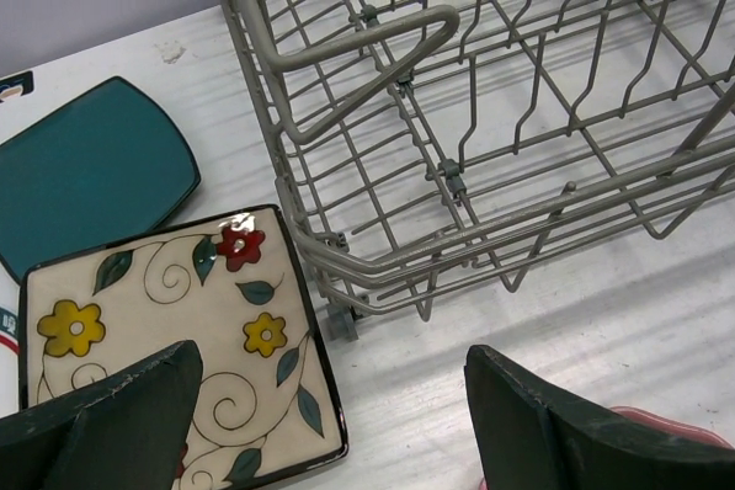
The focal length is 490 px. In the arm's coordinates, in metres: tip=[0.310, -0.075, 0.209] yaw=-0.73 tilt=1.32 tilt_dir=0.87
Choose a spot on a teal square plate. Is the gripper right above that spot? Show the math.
Teal square plate: pixel (95, 175)
Where the gripper would land: (369, 445)
Error right in the image ≈ -0.238 m
Error up in the image ≈ 0.228 m
Image right, in the arm's axes = (cos(yaw), sin(yaw)) = (cos(-0.73), sin(-0.73)) = (0.745, -0.667)
Image up, in the arm's axes = (-sin(yaw), cos(yaw)) = (0.667, 0.745)
Move = error right * image right + error up * image up = -0.238 * (0.745, -0.667) + 0.228 * (0.667, 0.745) = (-0.025, 0.329) m
New position = tip + move = (0.310, -0.075) + (-0.025, 0.329) = (0.285, 0.254) m
Length of the move = sqrt((-0.025)^2 + 0.329^2) = 0.330 m
Lined up (within 0.02 m)? 0.330 >= 0.02, so no
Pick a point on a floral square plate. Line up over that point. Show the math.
Floral square plate: pixel (216, 282)
Where the gripper would land: (369, 445)
Error right in the image ≈ -0.117 m
Error up in the image ≈ 0.121 m
Image right, in the arm's axes = (cos(yaw), sin(yaw)) = (cos(-0.73), sin(-0.73)) = (0.745, -0.667)
Image up, in the arm's axes = (-sin(yaw), cos(yaw)) = (0.667, 0.745)
Move = error right * image right + error up * image up = -0.117 * (0.745, -0.667) + 0.121 * (0.667, 0.745) = (-0.006, 0.168) m
New position = tip + move = (0.310, -0.075) + (-0.006, 0.168) = (0.304, 0.093) m
Length of the move = sqrt((-0.006)^2 + 0.168^2) = 0.168 m
Lined up before the move (within 0.02 m)? 0.168 >= 0.02, so no
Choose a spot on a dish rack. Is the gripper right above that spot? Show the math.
Dish rack: pixel (594, 128)
Where the gripper would land: (369, 445)
Error right in the image ≈ 0.192 m
Error up in the image ≈ 0.252 m
Image right, in the arm's axes = (cos(yaw), sin(yaw)) = (cos(-0.73), sin(-0.73)) = (0.745, -0.667)
Image up, in the arm's axes = (-sin(yaw), cos(yaw)) = (0.667, 0.745)
Move = error right * image right + error up * image up = 0.192 * (0.745, -0.667) + 0.252 * (0.667, 0.745) = (0.311, 0.060) m
New position = tip + move = (0.310, -0.075) + (0.311, 0.060) = (0.621, -0.015) m
Length of the move = sqrt(0.311^2 + 0.060^2) = 0.317 m
Lined up (within 0.02 m)? 0.317 >= 0.02, so no
